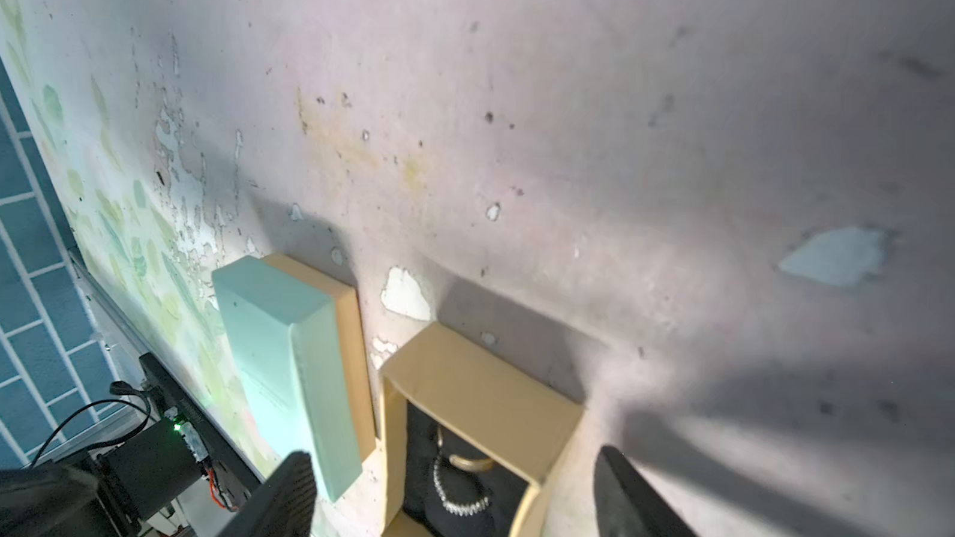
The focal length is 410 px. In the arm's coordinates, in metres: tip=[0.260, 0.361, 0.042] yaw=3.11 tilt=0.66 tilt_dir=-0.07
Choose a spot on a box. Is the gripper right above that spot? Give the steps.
Box: pixel (483, 385)
Spot straight below the gripper: (506, 387)
Error right in the image ≈ -0.001 m
Error up in the image ≈ 0.009 m
Image right, in the arm's axes = (cos(yaw), sin(yaw)) = (cos(3.11), sin(3.11)) = (-1.000, 0.032)
Image up, in the arm's axes = (-sin(yaw), cos(yaw)) = (-0.032, -1.000)
Move = error right · image right + error up · image up = -0.001 · (-1.000, 0.032) + 0.009 · (-0.032, -1.000) = (0.001, -0.009) m
Target = tip + move = (0.260, 0.361) + (0.001, -0.009) = (0.261, 0.352) m
Distance to move = √(0.001² + (-0.009)²) = 0.009 m
Lined up (within 0.02 m)? 0.009 < 0.02, so yes
